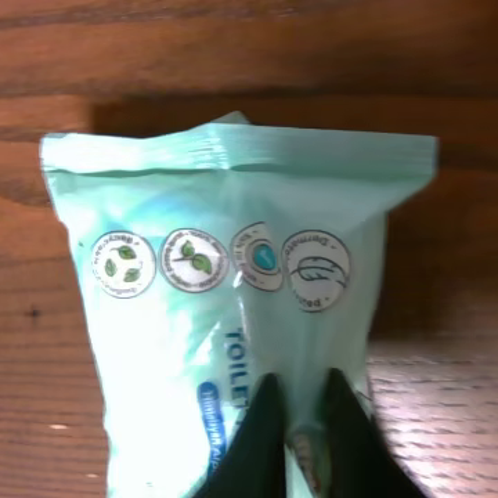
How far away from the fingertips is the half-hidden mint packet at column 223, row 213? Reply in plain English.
The gap is 44 mm.
